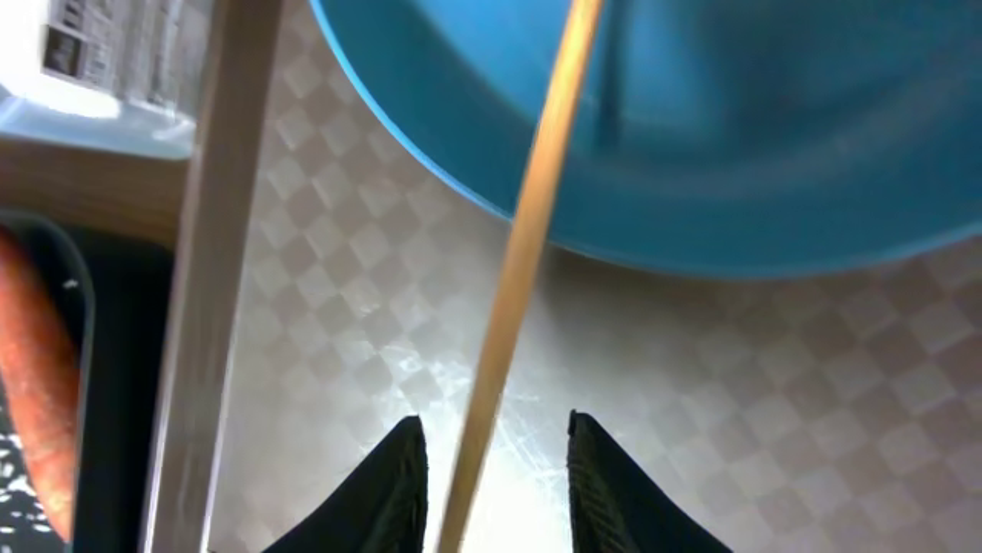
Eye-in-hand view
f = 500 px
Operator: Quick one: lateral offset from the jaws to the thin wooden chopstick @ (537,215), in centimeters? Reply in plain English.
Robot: The side-to-side move that centers the gripper on the thin wooden chopstick @ (537,215) is 1.0 centimeters to the right.
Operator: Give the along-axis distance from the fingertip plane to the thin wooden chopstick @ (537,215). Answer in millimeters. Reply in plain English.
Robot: Only counting the approach direction, the thin wooden chopstick @ (537,215) is forward of the fingertip plane by 21 millimeters.
